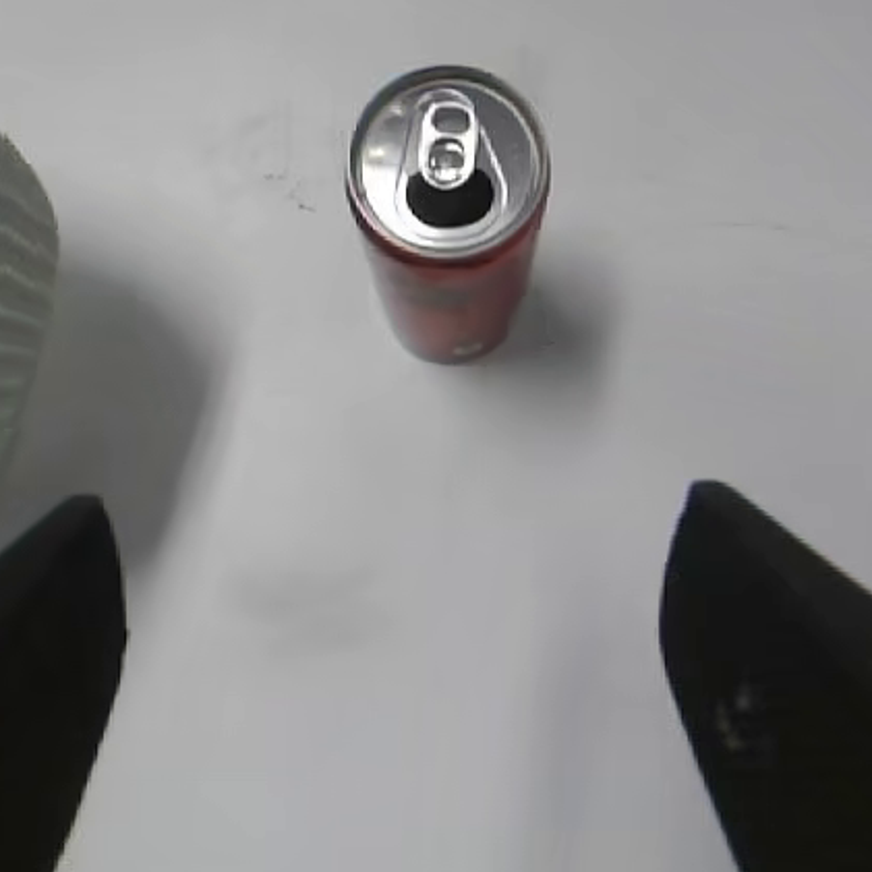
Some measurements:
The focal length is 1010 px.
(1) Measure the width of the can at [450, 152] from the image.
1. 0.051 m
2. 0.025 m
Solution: 1
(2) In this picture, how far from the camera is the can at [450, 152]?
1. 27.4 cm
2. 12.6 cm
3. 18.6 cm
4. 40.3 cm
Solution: 1
